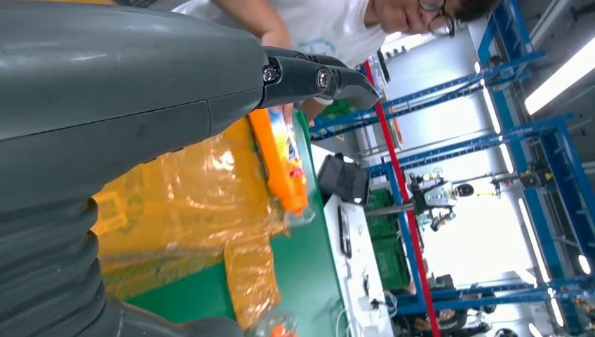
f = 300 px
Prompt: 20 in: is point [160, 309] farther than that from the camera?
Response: No.

